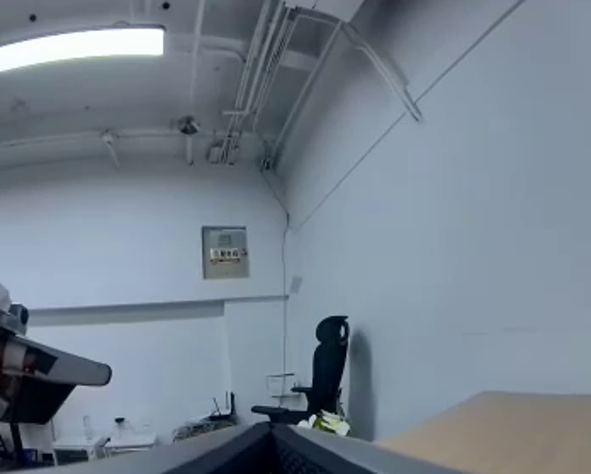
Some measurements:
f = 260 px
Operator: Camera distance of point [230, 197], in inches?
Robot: It's about 102.6 inches away.
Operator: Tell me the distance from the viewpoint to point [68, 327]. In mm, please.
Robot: I'd say 1668 millimeters.
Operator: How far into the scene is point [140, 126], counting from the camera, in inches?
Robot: The depth is 83.0 inches.
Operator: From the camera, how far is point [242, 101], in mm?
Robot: 2151 millimeters or so.
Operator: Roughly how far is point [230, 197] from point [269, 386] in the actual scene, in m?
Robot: It comes to 1.889 meters.
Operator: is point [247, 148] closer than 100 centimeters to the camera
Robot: No.
